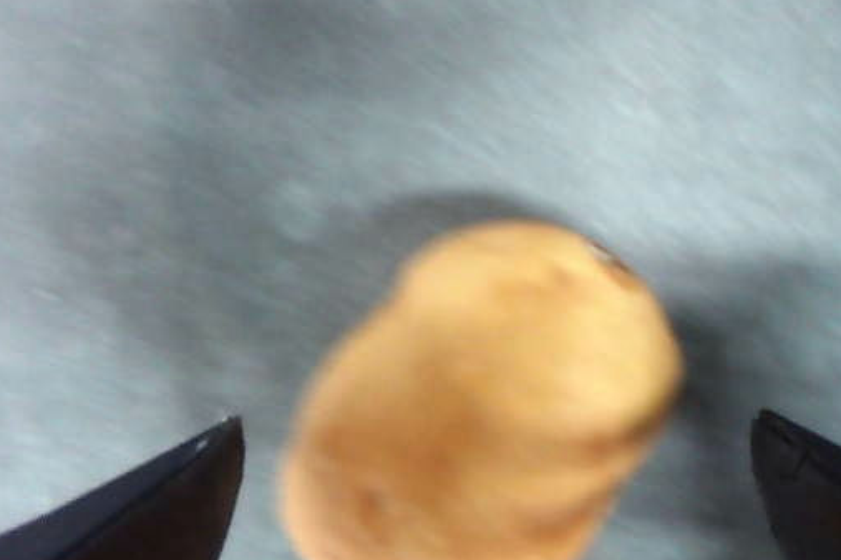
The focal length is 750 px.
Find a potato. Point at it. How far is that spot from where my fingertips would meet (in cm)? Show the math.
Where the fingertips would meet: at (499, 439), depth ≈ 13.3 cm
Potato: at (478, 434), depth ≈ 13.1 cm
Forward = object depth − fingertip depth = 13.1 − 13.3 = -0.2 cm
Right of the fingertips ≈ -0.4 cm
Down from the fingertips ≈ -0.1 cm
Straight-line distance = √(forward² + right² + down²) = √((-0.2)² + (-0.4)² + (-0.1)²) = 0.5 cm
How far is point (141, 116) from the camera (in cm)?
21.3
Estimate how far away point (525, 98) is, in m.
0.172
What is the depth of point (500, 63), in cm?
17.3
